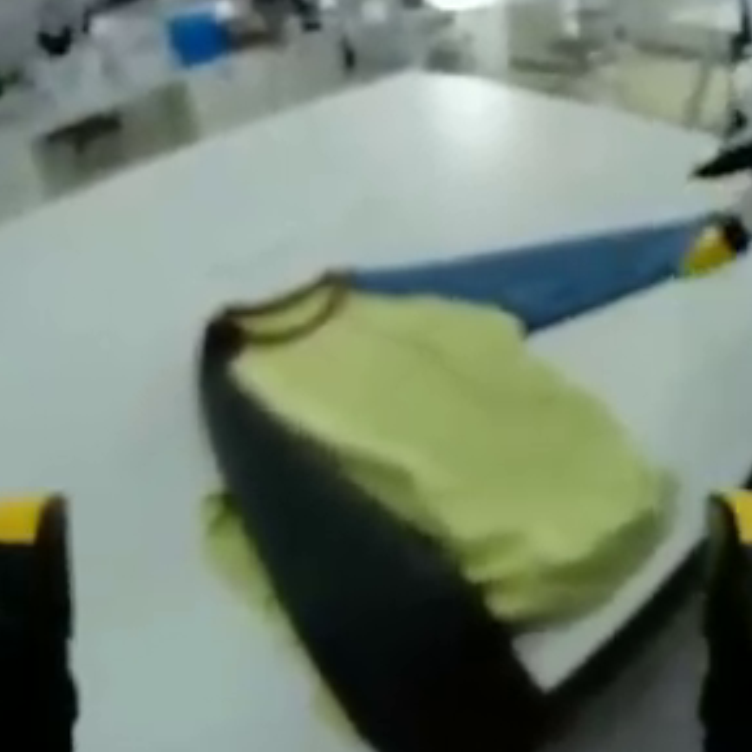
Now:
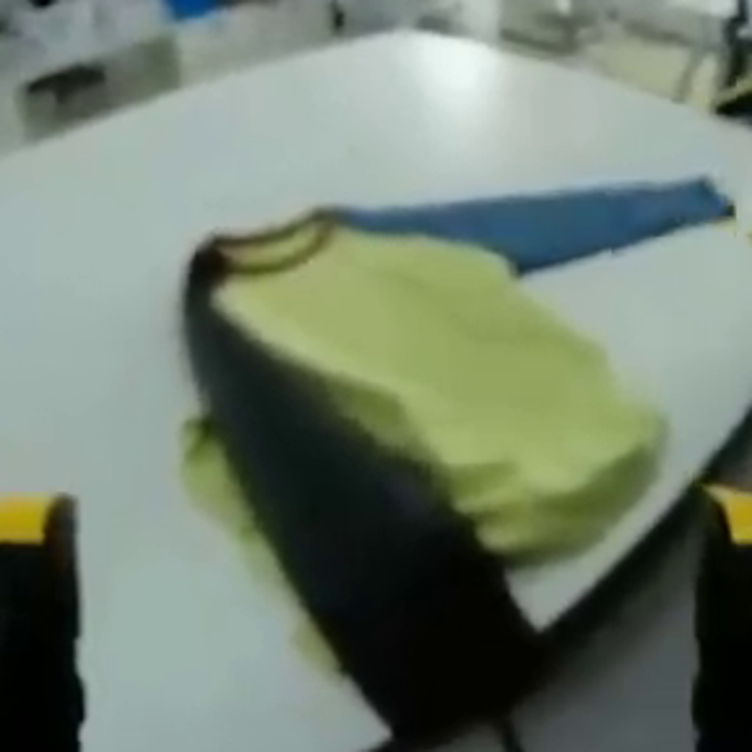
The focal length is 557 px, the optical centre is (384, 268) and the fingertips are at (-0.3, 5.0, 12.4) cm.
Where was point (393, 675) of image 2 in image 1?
[403, 734]
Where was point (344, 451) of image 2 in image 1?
[355, 520]
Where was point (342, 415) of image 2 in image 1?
[353, 485]
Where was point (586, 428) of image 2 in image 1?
[593, 493]
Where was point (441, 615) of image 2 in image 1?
[449, 679]
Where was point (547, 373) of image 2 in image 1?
[555, 438]
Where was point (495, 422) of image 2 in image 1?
[504, 491]
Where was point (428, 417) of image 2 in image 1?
[438, 488]
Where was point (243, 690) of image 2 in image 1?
[263, 749]
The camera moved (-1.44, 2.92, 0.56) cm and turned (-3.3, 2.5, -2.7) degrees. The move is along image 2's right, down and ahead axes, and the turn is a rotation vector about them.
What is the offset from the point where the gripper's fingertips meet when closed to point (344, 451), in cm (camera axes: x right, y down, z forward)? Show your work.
Same point in image 1: (355, 520)
Lens distortion: too large to triangulate
Depth by eye ≈ 30.7 cm
Right of the camera ≈ -2.3 cm
Down from the camera ≈ 10.5 cm
Offset = (right, down, depth) - fingertips = (-2.3, 10.5, 30.7) - (-0.3, 5.0, 12.4) = (-2.0, 5.5, 18.3) cm
Would closing now pinch that exact spot? no
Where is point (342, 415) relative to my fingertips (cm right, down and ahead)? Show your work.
Same point in image 1: (353, 485)
Lens distortion: too large to triangulate
Depth by eye ≈ 34.3 cm
Right of the camera ≈ -2.7 cm
Down from the camera ≈ 9.3 cm
Offset = (right, down, depth) - fingertips = (-2.7, 9.3, 34.3) - (-0.3, 5.0, 12.4) = (-2.4, 4.3, 21.9) cm
Would closing now pinch that exact spot? no
